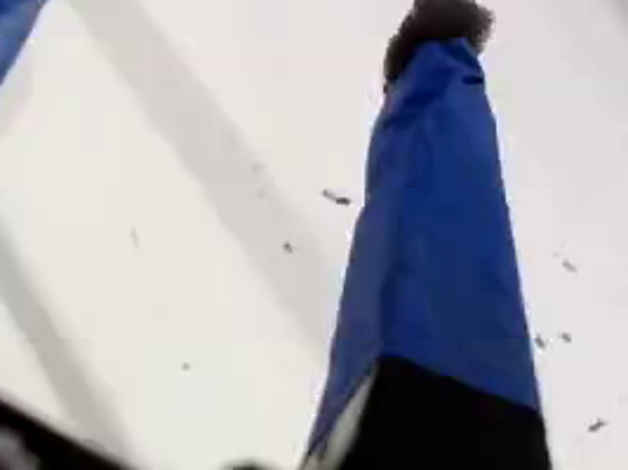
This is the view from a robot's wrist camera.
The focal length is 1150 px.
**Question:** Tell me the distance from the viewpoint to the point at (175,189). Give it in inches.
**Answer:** Maybe 15.4 inches.

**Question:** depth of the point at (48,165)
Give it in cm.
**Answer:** Somewhere near 43.7 centimetres.

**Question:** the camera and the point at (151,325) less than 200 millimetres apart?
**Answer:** nope

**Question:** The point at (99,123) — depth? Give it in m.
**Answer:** It's about 0.406 metres away.

